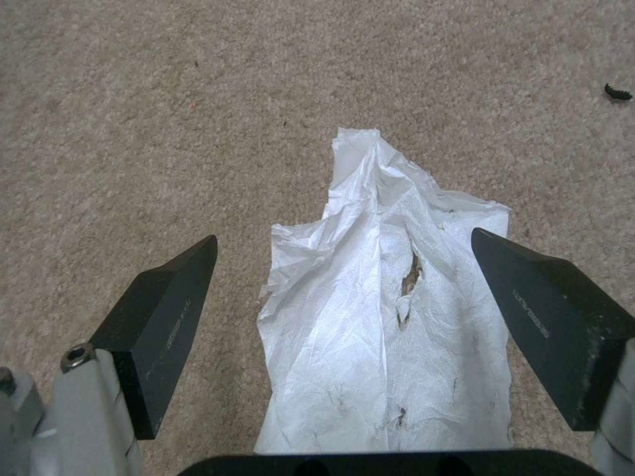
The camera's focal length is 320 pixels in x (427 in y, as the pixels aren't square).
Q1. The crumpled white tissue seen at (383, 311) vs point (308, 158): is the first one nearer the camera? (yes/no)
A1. Yes.

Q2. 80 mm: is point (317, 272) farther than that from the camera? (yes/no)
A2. Yes.

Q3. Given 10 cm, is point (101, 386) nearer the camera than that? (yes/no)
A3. Yes.

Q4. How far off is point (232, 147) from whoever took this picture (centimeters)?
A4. 18.8

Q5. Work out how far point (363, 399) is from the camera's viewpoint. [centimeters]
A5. 12.8

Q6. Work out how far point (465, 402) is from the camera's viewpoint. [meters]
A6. 0.137

